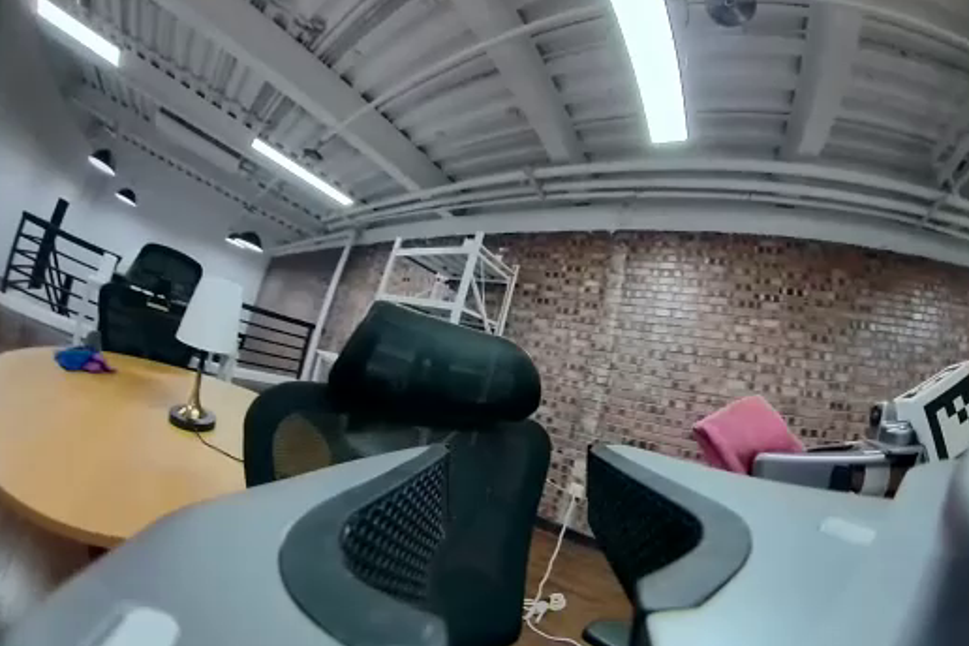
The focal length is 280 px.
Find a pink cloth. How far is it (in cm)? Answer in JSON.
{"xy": [748, 429], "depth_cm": 18.6}
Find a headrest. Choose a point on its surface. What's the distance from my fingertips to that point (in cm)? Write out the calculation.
Where the fingertips would meet: at (541, 441), depth ≈ 11.0 cm
Headrest: at (406, 367), depth ≈ 38.3 cm
Ahead = object depth − fingertip depth = 38.3 − 11.0 = 27.3 cm
Right of the fingertips ≈ -17.2 cm
Down from the fingertips ≈ 2.7 cm
Straight-line distance = √(ahead² + right² + down²) = √(27.3² + (-17.2)² + 2.7²) = 32.4 cm
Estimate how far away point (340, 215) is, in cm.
357.8
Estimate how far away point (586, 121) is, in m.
1.872
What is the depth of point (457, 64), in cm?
159.6
